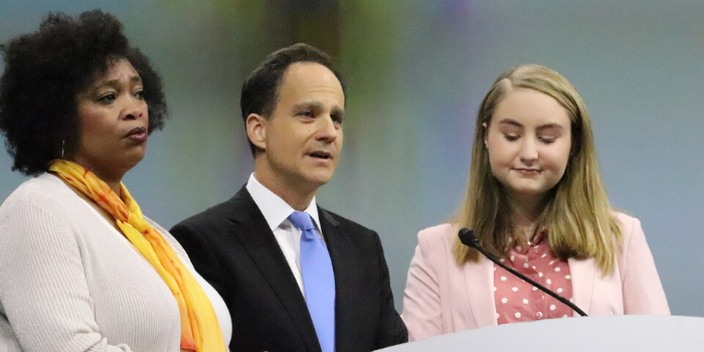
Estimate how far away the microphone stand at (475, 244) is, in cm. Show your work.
Edges: (458, 231), (586, 316)
Actual size ≈ 22.2 cm
Size in the image = √((586 − 458)² + (316 − 231)²) = 154 px
Focal length ≈ 3300 px
Distance from the camera = focal length × actual size ÷ size in the image = 3300 × 22.2 ÷ 154 = 475.7 cm
